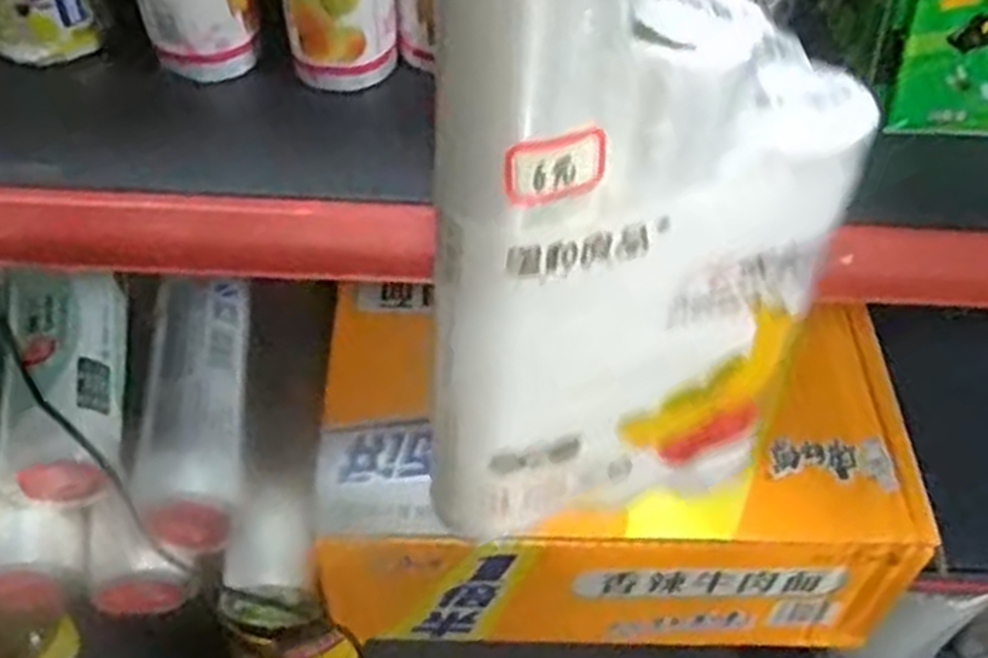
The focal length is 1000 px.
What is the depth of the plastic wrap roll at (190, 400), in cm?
77.0
